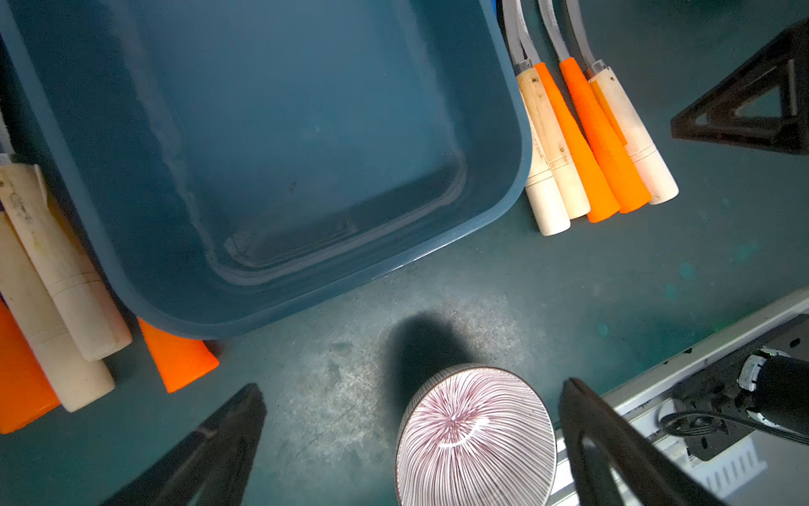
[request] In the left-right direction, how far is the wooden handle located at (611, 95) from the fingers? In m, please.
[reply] 0.186 to the right
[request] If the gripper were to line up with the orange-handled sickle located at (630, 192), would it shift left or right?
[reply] right
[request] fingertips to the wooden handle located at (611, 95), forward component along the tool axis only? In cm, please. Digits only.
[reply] 21.8
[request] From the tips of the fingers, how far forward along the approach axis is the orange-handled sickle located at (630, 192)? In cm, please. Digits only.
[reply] 18.7
